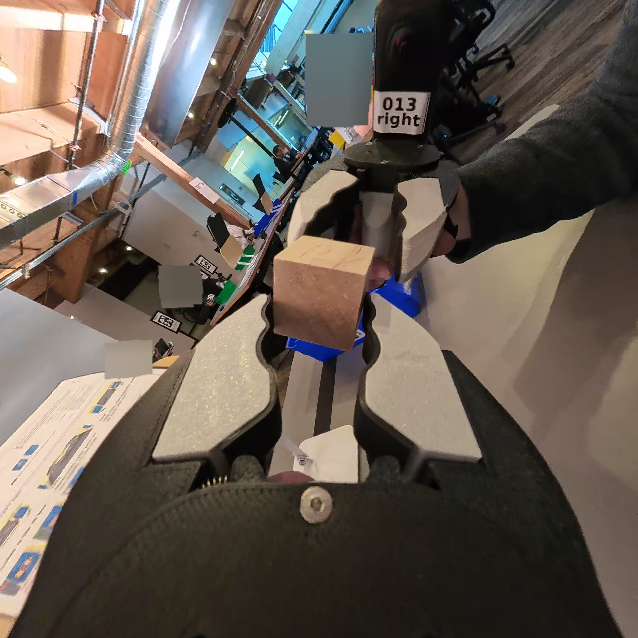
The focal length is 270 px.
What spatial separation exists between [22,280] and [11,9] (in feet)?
15.06

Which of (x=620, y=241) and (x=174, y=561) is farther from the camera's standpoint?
(x=620, y=241)

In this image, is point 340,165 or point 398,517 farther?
point 340,165

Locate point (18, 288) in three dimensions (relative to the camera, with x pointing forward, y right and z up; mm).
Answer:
(4914, -5518, 552)

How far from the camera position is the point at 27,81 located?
278.5cm

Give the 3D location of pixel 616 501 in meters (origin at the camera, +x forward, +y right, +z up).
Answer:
(0.209, 0.233, -0.143)

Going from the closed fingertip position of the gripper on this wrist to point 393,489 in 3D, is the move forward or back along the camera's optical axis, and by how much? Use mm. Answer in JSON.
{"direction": "back", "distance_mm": 92}

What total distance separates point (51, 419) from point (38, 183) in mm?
3918

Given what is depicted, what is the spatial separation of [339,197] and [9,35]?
433.5cm

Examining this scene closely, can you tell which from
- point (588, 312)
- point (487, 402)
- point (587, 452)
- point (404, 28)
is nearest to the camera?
point (487, 402)

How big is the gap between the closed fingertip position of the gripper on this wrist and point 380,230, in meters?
0.11

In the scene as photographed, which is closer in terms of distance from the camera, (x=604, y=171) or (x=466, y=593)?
(x=466, y=593)

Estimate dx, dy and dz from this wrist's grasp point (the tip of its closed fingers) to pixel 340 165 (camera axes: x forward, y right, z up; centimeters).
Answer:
(6.1, 1.6, 10.6)

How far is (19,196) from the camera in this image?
2691mm

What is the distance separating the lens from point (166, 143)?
4061 millimetres

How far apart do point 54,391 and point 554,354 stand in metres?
0.78

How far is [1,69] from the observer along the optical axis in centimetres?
238.8

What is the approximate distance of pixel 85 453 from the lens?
36.2cm

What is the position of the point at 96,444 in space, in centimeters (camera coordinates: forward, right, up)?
(36.8, -30.6, -17.3)

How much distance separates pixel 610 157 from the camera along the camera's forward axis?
0.26 m

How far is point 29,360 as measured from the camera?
3431 mm

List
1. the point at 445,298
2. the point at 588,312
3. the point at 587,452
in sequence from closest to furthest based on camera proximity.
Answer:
1. the point at 587,452
2. the point at 588,312
3. the point at 445,298

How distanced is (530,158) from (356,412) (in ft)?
1.06

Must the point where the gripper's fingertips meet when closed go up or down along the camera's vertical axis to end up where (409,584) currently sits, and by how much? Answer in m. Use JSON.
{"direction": "down", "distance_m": 0.050}

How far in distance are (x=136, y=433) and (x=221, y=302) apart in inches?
110.67

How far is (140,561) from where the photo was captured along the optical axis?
42mm

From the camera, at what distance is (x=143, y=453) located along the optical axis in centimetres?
6.1
